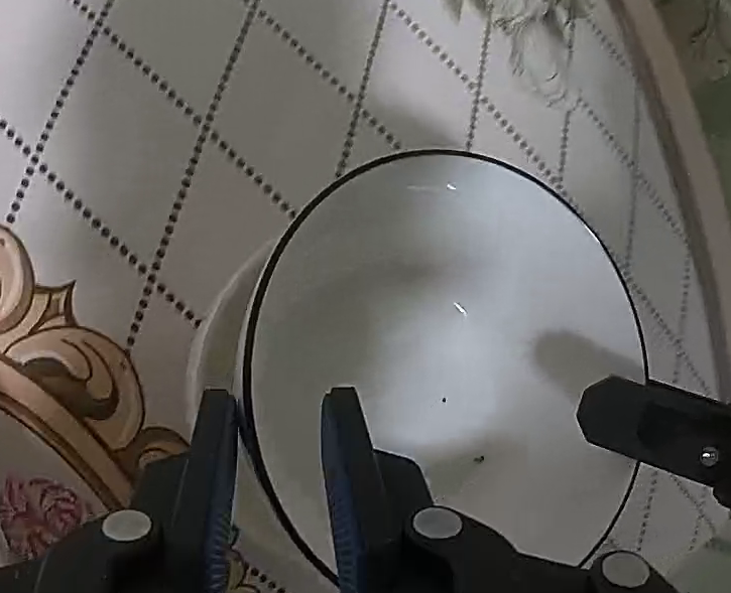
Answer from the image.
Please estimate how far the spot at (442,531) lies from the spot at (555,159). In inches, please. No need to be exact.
~11 inches

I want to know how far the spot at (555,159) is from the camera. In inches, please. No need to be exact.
~12 inches

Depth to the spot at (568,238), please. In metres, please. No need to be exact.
~0.19 metres

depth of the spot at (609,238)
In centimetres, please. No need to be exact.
~33 centimetres

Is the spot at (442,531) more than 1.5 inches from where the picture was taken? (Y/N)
Y

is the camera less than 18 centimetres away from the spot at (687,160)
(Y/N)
N

